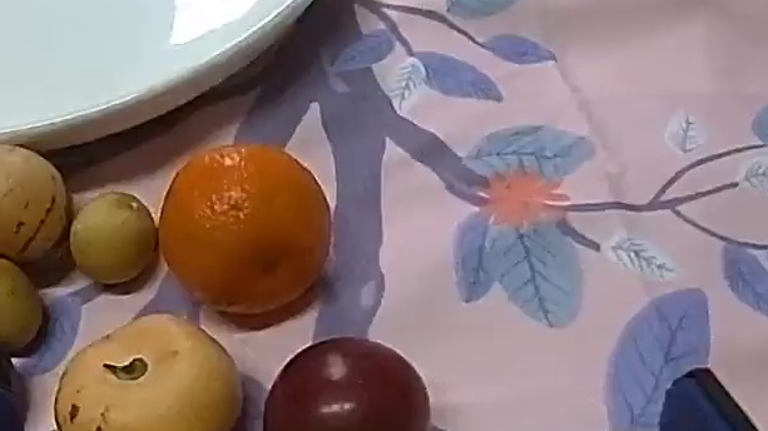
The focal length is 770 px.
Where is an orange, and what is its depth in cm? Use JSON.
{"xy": [246, 221], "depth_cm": 19.3}
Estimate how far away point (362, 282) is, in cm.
21.8
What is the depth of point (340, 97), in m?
0.273
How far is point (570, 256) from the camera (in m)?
0.218
